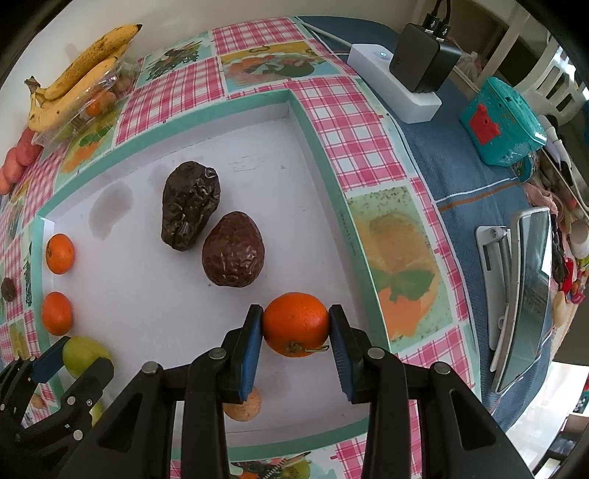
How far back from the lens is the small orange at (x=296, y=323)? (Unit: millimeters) approx. 101 millimeters
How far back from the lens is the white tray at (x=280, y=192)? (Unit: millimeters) approx. 148 millimeters
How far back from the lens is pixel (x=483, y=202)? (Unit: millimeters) approx. 157 millimeters
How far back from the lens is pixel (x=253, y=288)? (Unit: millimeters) approx. 136 millimeters
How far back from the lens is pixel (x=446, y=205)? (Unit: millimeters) approx. 153 millimeters
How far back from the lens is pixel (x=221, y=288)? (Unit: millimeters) approx. 136 millimeters
